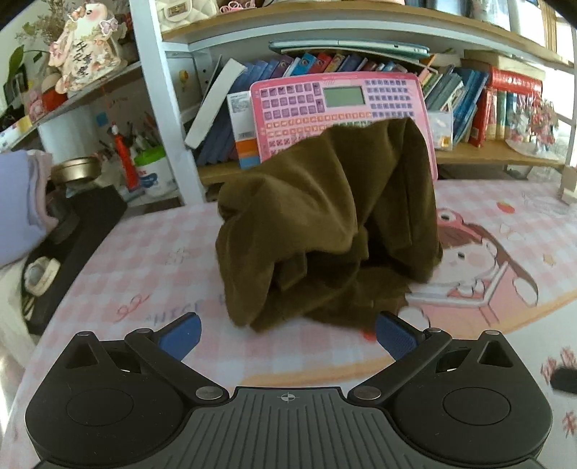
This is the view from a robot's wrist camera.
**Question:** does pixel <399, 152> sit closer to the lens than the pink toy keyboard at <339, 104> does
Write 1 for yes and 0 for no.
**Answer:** 1

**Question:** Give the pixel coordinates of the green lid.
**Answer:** <149, 156>

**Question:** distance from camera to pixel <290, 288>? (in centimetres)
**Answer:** 24.1

